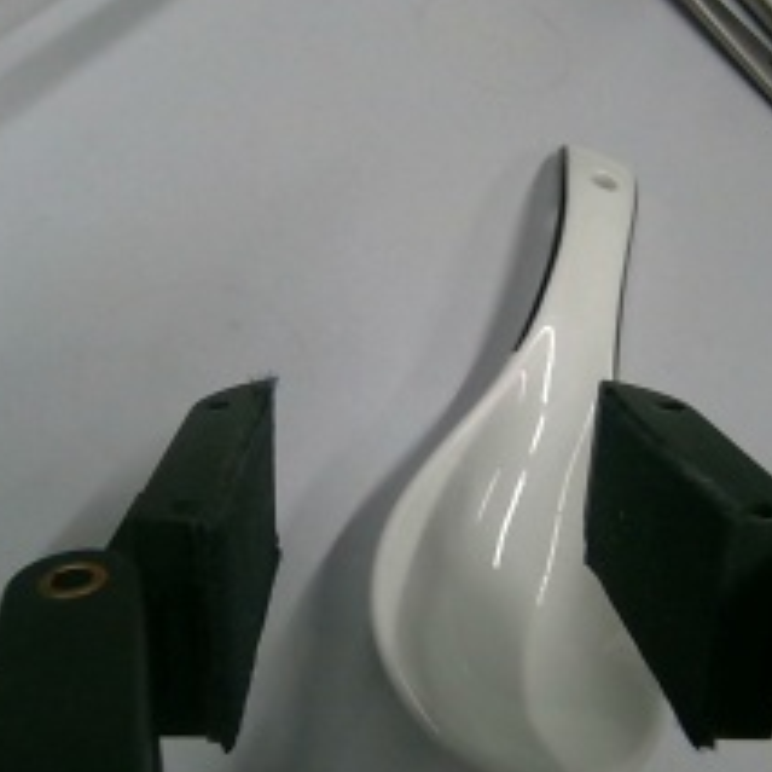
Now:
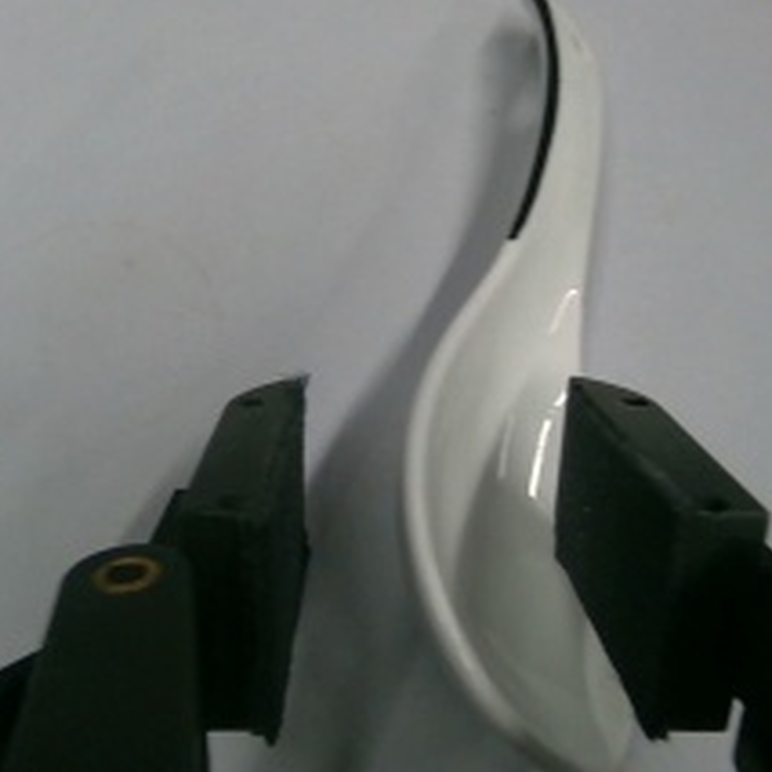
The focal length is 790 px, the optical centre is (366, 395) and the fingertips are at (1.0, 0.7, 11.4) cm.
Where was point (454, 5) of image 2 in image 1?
[514, 151]
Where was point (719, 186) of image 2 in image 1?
[744, 319]
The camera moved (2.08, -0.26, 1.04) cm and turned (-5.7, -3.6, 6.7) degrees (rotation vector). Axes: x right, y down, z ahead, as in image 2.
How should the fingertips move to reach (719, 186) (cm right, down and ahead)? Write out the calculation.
Match in image 1: (744, 319)
Lens distortion: small
Without the rotation = (744, 319) rotated by (5.7, 3.6, -6.7) degrees = (797, 186)
Parallax in x = 797 - 719 = 78 px
Pixels from centre = 797 - 366 = 431 px
Depth = (focal length · move right - pixels from centre · move ahead) / parallax = (790 · 2.08 - 431 · 1.04) / 78 = (1643.2 - 448.24) / 78 = 1194.96 / 78 = 15.3 cm
Right of the camera = (x - centre x) · depth / focal length = (719 - 366) · 15.3 / 790 = 6.8 cm
Down from the camera = (y - centre y) · depth / focal length = (186 - 395) · 15.3 / 790 = -4.0 cm
From the fingertips = (right, down, depth) - fingertips = (6.8, -4.0, 15.3) - (1.0, 0.7, 11.4) = (5.8, -4.7, 3.9) cm
If I closed now, would that point be between the fingertips? no
